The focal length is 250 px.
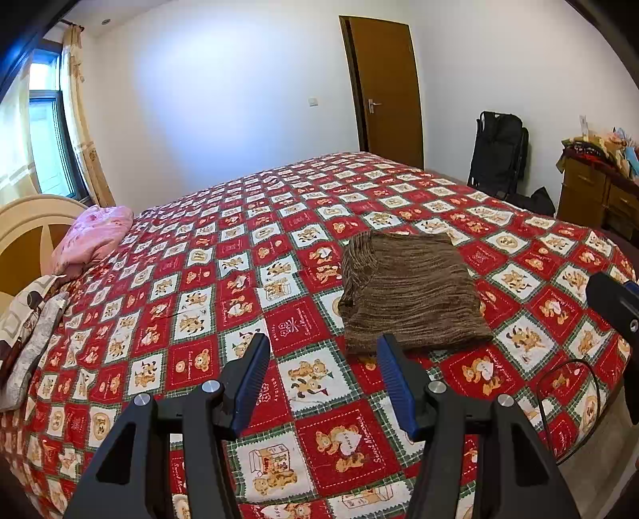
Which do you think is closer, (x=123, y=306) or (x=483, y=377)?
(x=483, y=377)

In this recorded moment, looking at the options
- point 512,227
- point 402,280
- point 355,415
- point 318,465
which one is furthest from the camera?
point 512,227

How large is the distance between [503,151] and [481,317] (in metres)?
2.083

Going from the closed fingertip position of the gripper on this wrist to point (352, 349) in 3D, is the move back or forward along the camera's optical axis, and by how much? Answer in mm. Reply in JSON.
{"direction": "forward", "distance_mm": 159}

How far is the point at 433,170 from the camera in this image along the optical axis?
8.800ft

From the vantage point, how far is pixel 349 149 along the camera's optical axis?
2391 millimetres

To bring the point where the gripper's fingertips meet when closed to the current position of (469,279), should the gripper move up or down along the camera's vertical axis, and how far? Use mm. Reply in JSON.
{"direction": "up", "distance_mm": 28}

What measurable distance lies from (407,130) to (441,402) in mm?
3033

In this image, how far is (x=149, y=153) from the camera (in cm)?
165.6

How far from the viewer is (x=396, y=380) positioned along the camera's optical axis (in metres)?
0.088

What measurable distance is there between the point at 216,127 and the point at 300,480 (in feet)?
8.058

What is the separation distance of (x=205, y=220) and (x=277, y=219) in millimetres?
344

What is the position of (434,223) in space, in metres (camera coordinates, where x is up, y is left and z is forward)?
(0.127, -0.278, 0.557)

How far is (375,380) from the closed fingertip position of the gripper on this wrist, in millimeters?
179

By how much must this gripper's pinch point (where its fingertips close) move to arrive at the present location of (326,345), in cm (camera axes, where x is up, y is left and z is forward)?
(-6.1, -0.6, 19.6)

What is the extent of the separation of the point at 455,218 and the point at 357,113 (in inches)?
88.43

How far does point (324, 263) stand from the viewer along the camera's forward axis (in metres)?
0.483

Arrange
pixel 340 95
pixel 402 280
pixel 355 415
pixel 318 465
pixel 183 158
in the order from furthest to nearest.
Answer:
pixel 340 95 > pixel 183 158 > pixel 402 280 > pixel 355 415 > pixel 318 465

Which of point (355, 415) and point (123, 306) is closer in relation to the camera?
point (355, 415)

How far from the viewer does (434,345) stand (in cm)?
28.1

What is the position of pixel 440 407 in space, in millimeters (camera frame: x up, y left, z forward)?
(-43, -38, 64)

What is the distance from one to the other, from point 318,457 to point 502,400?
220mm

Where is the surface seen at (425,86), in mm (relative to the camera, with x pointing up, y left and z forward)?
(2251, -1234, 2094)

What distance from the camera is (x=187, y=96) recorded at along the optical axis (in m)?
1.539

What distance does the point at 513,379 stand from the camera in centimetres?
22.4

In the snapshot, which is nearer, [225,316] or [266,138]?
[225,316]

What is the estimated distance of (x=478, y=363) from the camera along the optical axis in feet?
0.844
